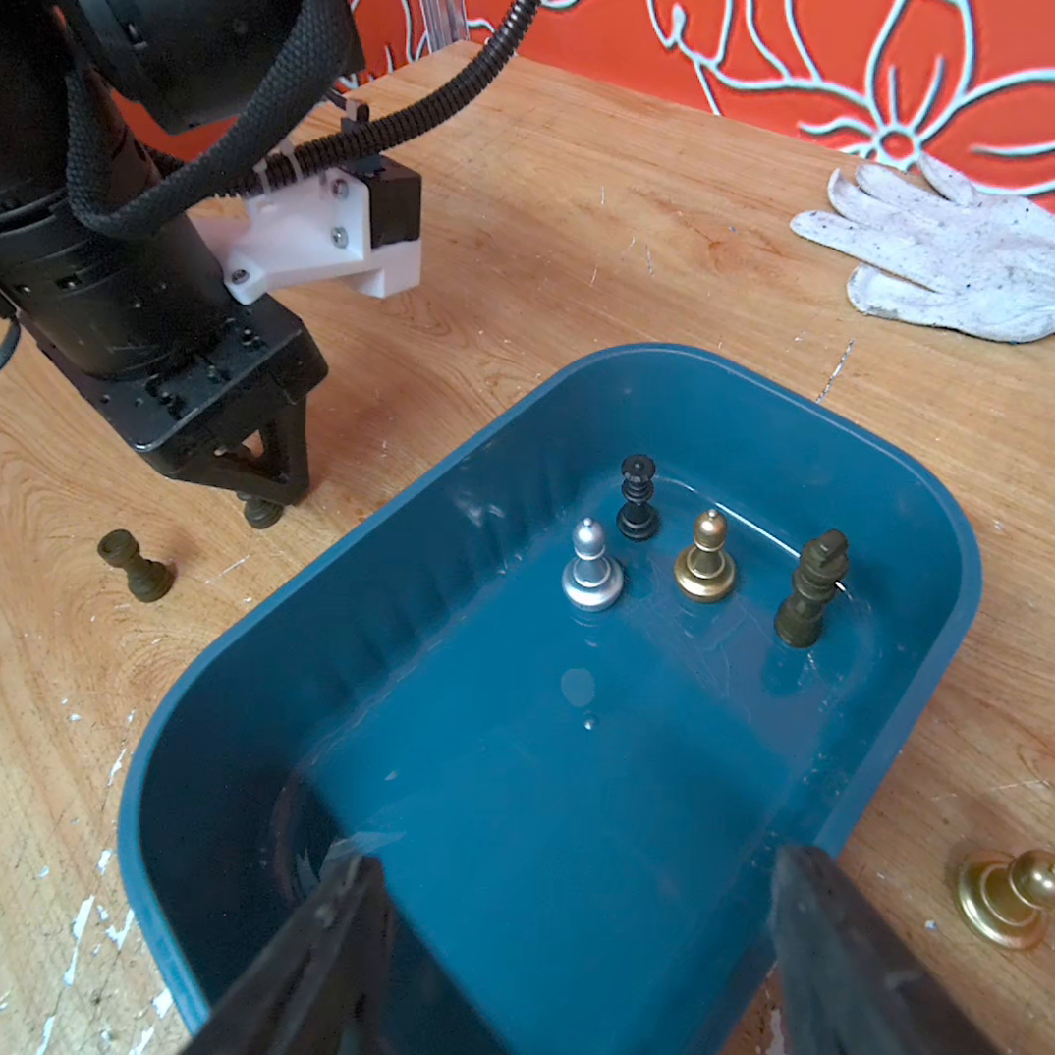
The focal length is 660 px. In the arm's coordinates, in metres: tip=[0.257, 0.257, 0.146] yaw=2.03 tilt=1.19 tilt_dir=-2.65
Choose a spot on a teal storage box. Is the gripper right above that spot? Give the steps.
Teal storage box: pixel (431, 589)
Going straight down, the gripper lands at: (609, 1012)
Error right in the image: about -0.067 m
Error up in the image: about 0.124 m
Image right, in the arm's axes = (cos(yaw), sin(yaw)) = (cos(2.03), sin(2.03)) = (-0.443, 0.896)
Image up, in the arm's axes = (-sin(yaw), cos(yaw)) = (-0.896, -0.443)
Move = error right * image right + error up * image up = -0.067 * (-0.443, 0.896) + 0.124 * (-0.896, -0.443) = (-0.081, -0.115) m
Goal = tip + move = (0.257, 0.257) + (-0.081, -0.115) = (0.176, 0.142) m
Length of the move = sqrt((-0.081)^2 + (-0.115)^2) = 0.141 m
Lined up (within 0.02 m)? 0.141 >= 0.02, so no
